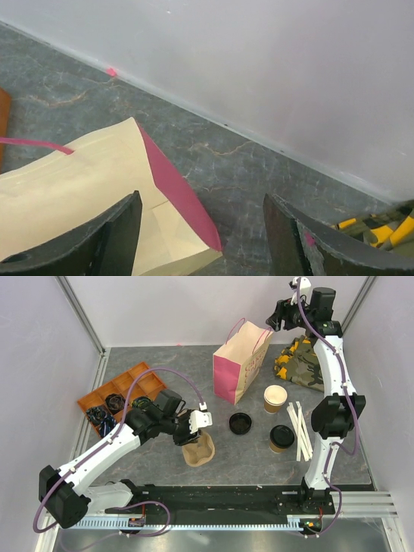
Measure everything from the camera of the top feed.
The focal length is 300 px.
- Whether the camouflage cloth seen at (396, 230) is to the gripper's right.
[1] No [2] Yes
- 2
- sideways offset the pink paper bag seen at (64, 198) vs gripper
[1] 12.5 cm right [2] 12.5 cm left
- 2
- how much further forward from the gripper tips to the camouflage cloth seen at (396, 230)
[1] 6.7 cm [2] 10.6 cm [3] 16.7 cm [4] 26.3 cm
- 2
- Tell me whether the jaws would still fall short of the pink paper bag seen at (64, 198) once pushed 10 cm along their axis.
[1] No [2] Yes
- 1
